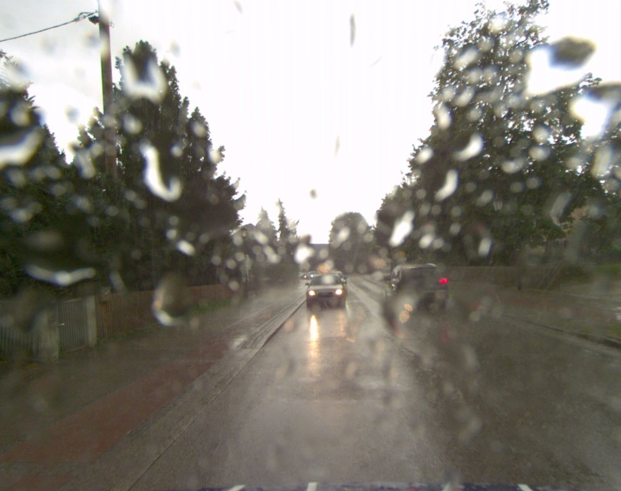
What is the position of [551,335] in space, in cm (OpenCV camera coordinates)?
(553, 207, 927)

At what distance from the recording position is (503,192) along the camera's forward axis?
76.7ft

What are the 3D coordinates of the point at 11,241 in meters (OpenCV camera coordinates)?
(-5.37, -0.05, 7.42)

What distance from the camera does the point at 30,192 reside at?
7805 millimetres

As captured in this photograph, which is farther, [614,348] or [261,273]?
[261,273]

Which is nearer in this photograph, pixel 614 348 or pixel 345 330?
pixel 614 348

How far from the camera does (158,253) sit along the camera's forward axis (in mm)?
14441

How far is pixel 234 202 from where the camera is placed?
17991 millimetres

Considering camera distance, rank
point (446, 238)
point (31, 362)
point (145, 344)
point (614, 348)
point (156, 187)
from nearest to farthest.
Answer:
point (31, 362), point (614, 348), point (145, 344), point (156, 187), point (446, 238)

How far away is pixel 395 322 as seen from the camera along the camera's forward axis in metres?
12.0

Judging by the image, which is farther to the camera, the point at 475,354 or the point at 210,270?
the point at 210,270

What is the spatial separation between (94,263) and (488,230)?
25527 mm

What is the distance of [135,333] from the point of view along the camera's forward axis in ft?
34.3

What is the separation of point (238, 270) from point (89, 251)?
44.8ft

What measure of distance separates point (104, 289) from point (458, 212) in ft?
68.2

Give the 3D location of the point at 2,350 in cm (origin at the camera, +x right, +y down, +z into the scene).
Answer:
(-593, 203, 780)

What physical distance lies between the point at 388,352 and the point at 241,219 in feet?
33.9

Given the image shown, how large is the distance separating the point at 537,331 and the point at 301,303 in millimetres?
11724

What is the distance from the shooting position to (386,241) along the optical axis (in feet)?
170

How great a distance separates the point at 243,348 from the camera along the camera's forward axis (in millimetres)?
8557

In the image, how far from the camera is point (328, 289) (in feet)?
57.4

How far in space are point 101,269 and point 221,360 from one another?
11.4ft

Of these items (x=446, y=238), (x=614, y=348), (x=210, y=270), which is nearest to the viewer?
(x=614, y=348)
